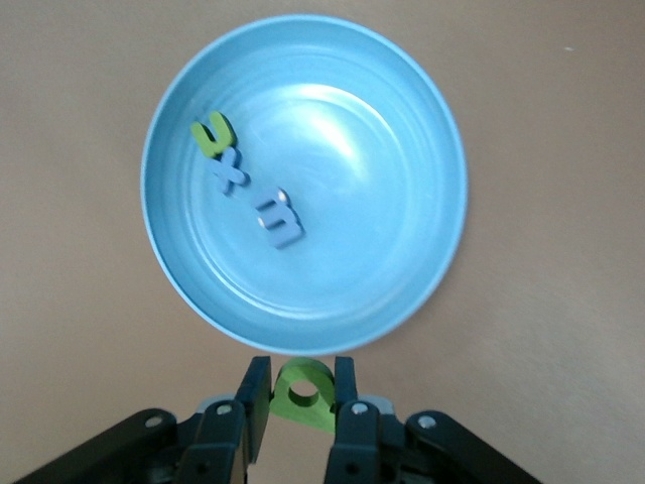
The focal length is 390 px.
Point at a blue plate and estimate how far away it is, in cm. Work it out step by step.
Location: (341, 123)
Opposite edges: (142, 185), (467, 185)
Size in the image = 467 - 142 = 325 px
Actual size ≈ 19.8 cm
Distance from the camera = focal length * actual size / size in the image = 390 * 19.8 / 325 = 23.8 cm
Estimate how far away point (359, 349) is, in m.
0.26
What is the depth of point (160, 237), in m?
0.26
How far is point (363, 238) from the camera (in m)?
0.25
